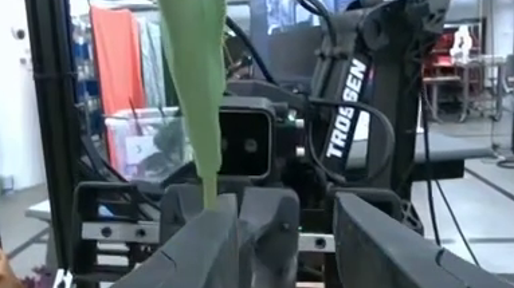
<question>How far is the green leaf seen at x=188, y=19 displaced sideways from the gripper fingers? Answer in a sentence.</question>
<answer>Taken left-right from the claw, the green leaf seen at x=188, y=19 is located 0.023 meters to the left.</answer>
